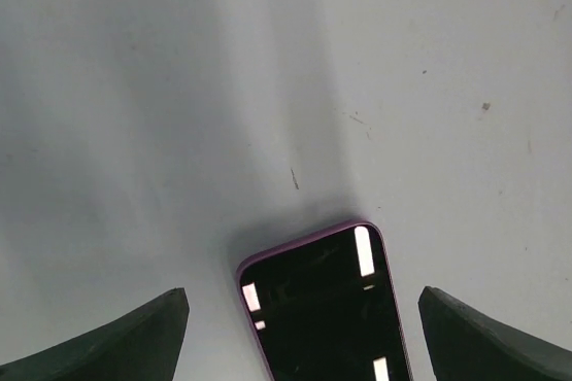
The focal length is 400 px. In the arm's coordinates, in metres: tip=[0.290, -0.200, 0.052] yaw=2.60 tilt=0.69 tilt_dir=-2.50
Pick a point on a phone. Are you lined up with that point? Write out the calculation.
Phone: at (317, 295)
Going straight down, the gripper lands at: (280, 264)
Gap right in the image: about 0.018 m
Gap up in the image: about -0.017 m
Image right, in the arm's axes = (cos(yaw), sin(yaw)) = (cos(2.60), sin(2.60)) = (-0.857, 0.516)
Image up, in the arm's axes = (-sin(yaw), cos(yaw)) = (-0.516, -0.857)
Move = gap right * image right + gap up * image up = 0.018 * (-0.857, 0.516) + (-0.017) * (-0.516, -0.857) = (-0.007, 0.024) m
Goal = tip + move = (0.290, -0.200) + (-0.007, 0.024) = (0.283, -0.176) m
Distance to move = sqrt((-0.007)^2 + 0.024^2) = 0.025 m
Lined up (within 0.02 m)? 0.025 >= 0.02, so no
